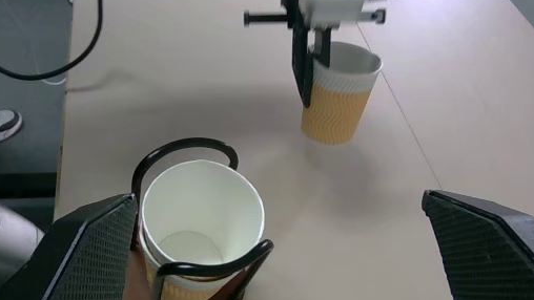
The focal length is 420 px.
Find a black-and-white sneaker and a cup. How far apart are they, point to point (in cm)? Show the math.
Black-and-white sneaker: pixel (1, 125), depth: about 114.4 cm
Cup: pixel (344, 83), depth: about 37.3 cm
Difference across the image: about 74.9 cm
Depth difference = 114.4 - 37.3 = 77.1 cm
Straight-line distance = sqrt(difference across the image^2 + depth difference^2) = sqrt(74.9^2 + 77.1^2) = 107.5 cm
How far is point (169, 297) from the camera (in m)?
0.283
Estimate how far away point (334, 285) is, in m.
0.365
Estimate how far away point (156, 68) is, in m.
0.468
